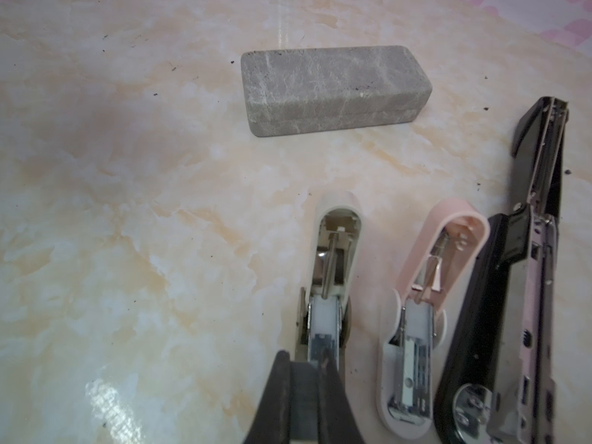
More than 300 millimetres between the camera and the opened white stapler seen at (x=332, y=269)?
no
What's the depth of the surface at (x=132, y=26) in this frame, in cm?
28.7 centimetres
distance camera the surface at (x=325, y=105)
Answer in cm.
20.0 centimetres
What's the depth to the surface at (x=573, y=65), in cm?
30.7 centimetres
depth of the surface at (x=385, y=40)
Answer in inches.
12.1 inches
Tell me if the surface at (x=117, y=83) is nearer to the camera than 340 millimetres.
yes
